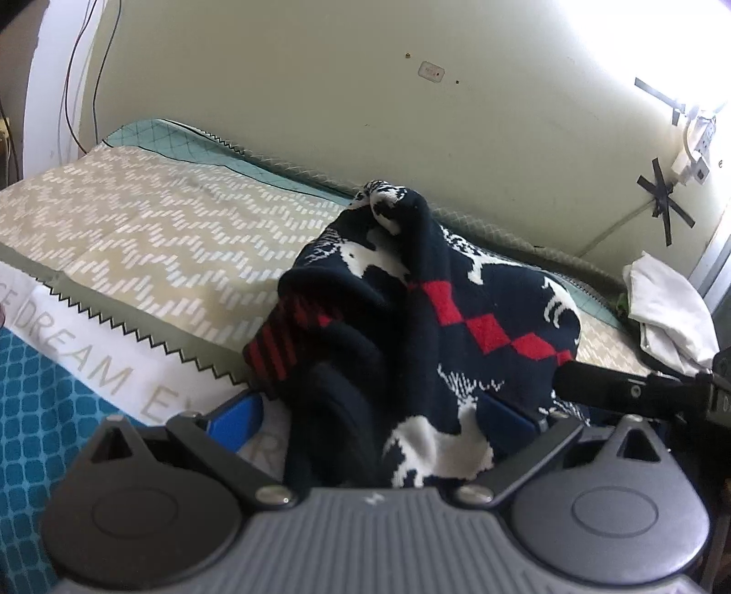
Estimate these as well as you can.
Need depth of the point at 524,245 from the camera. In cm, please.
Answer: approximately 48.2 cm
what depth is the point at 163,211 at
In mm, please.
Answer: approximately 249 mm
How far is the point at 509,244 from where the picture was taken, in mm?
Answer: approximately 478 mm
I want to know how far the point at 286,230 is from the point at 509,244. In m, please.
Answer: approximately 0.342 m
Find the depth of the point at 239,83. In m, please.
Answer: approximately 0.371 m
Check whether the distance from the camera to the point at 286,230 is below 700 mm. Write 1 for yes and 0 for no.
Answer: 1
